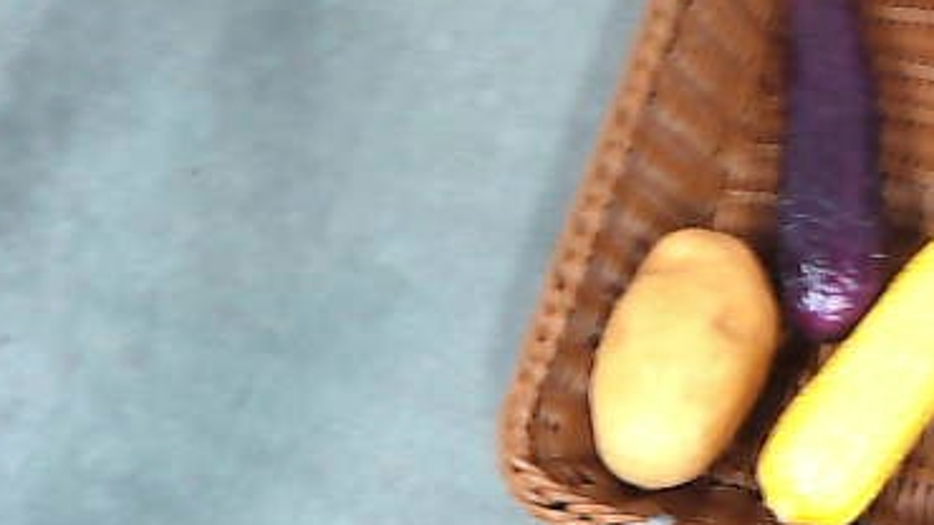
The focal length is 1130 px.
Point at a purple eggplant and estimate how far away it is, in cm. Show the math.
Pixel: (829, 155)
Edge pixels: (781, 143), (879, 143)
Size in pixels = 879 - 781 = 98 px
True size ≈ 3.5 cm
Depth = focal length × true size / size in pixels = 1130 × 3.5 / 98 = 40.4 cm
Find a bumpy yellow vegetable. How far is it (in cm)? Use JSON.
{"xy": [899, 369], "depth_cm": 37.3}
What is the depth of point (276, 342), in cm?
49.4
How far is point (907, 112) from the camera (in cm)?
44.3
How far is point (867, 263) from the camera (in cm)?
38.9
